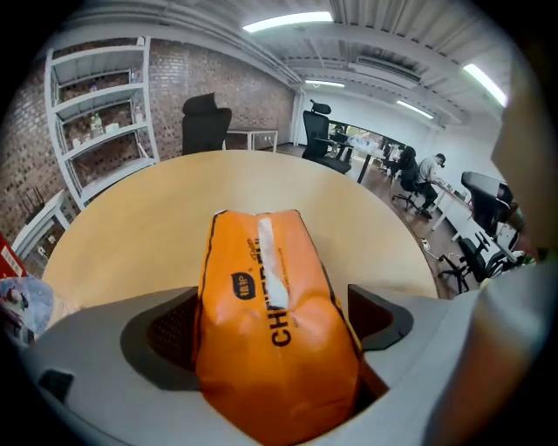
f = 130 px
What distance is the surface at (360, 179) from the camera at? Answer in meters. Tell me briefly.
In this image, the depth of the surface at (360, 179) is roughly 1.84 metres.
What distance is the surface at (185, 118) from the camera at? Answer in meters. Tell me briefly.
In this image, the depth of the surface at (185, 118) is roughly 0.67 metres.
What distance is the surface at (350, 138) from the camera at? Answer in meters. Tell me briefly.
In this image, the depth of the surface at (350, 138) is roughly 1.36 metres.
What distance is the surface at (244, 113) from the camera at? Answer in meters. Tell me briefly.
In this image, the depth of the surface at (244, 113) is roughly 2.21 metres.
What distance is the surface at (237, 114) from the camera at? Answer in meters. Tell me briefly.
In this image, the depth of the surface at (237, 114) is roughly 2.07 metres.
